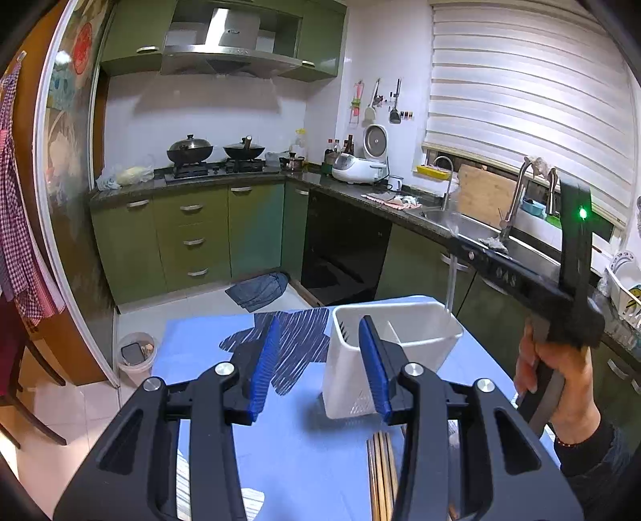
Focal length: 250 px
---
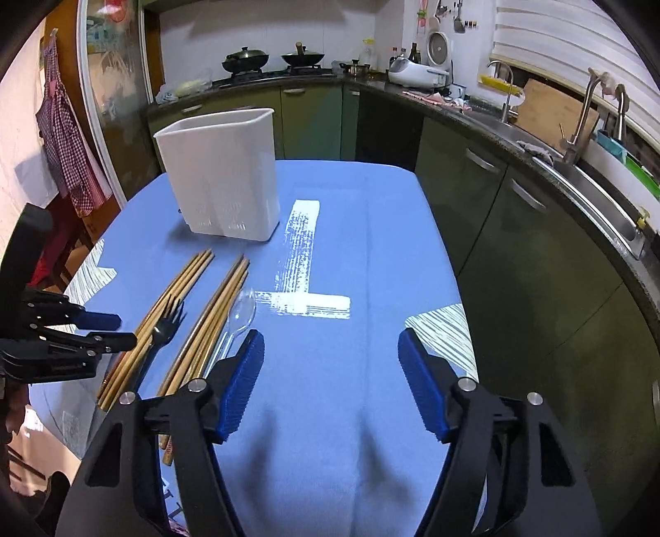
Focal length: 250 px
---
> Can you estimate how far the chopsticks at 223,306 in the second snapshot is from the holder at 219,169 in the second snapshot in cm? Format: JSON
{"value_cm": 15}
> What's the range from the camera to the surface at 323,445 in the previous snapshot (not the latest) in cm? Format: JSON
{"value_cm": 25}
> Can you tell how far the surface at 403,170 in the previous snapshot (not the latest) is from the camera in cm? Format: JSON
{"value_cm": 146}
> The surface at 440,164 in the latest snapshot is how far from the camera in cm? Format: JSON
{"value_cm": 75}
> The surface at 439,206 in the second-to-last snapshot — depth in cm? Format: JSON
{"value_cm": 123}
